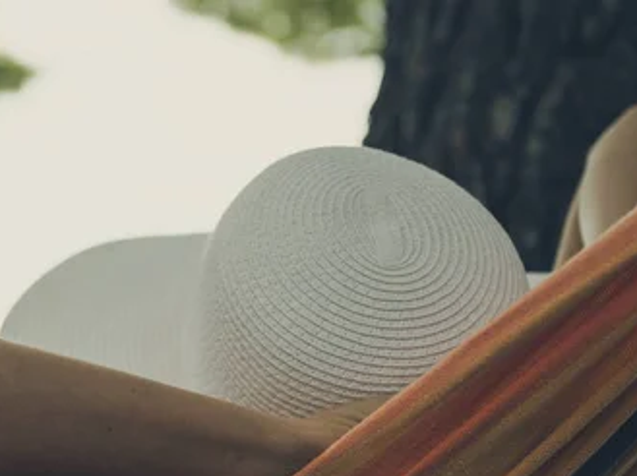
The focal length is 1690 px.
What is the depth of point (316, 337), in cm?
87.7
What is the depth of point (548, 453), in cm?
86.6
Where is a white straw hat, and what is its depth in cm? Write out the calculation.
Position in the image: (277, 302)
Opposite edges: (6, 337), (494, 221)
Size in pixels = sqrt((494 - 6)^2 + (337 - 221)^2) = 502 px
Real size: about 27.0 cm
Distance = focal length * real size / size in pixels = 1690 * 27.0 / 502 = 90.9 cm
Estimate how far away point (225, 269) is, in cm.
91.0
